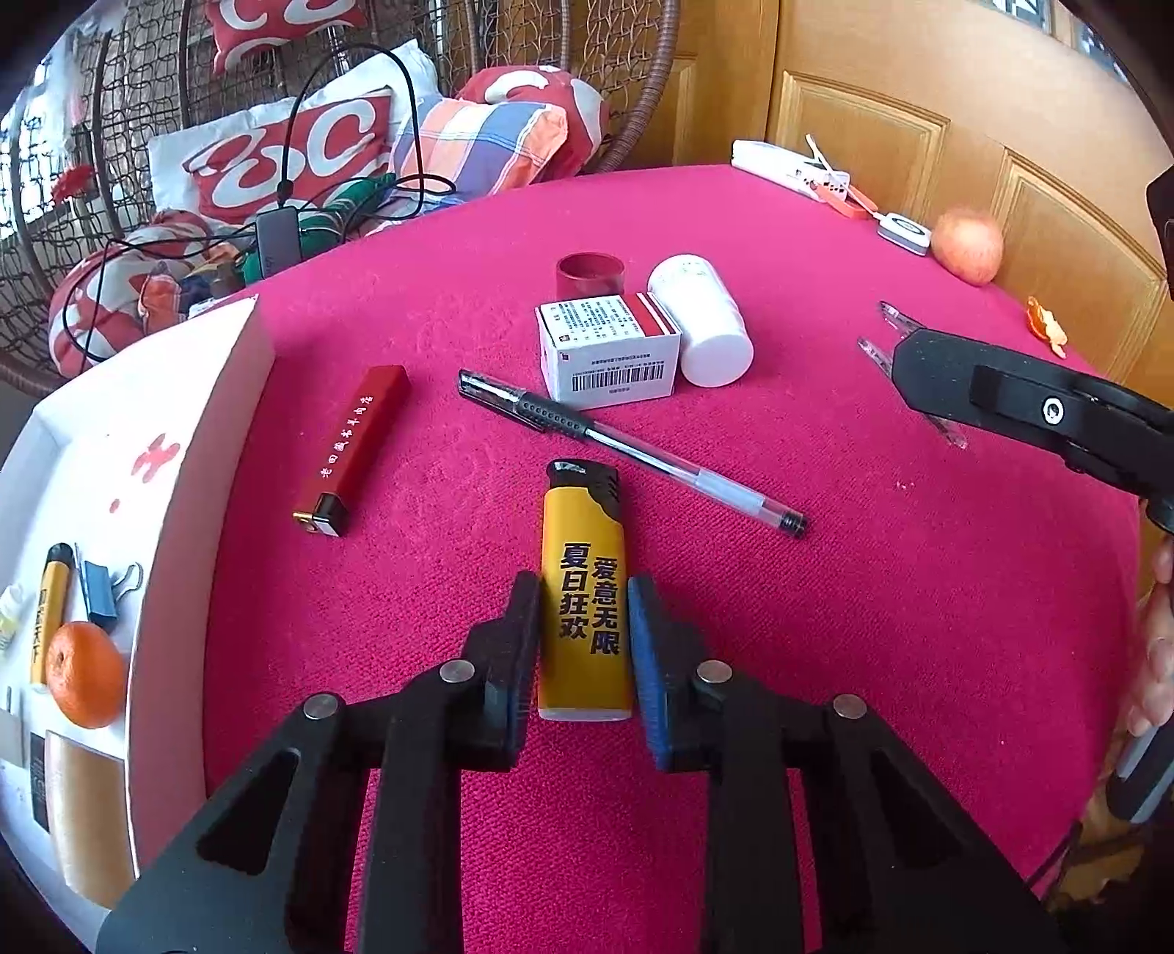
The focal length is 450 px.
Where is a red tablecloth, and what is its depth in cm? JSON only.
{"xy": [881, 588], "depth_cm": 12.7}
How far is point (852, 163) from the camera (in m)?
0.392
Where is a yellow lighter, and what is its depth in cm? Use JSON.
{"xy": [584, 588], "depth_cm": 11.4}
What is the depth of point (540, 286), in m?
0.241
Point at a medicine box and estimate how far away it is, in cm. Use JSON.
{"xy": [610, 353], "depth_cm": 15.8}
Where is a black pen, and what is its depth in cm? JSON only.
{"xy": [632, 448], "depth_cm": 15.9}
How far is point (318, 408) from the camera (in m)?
0.182
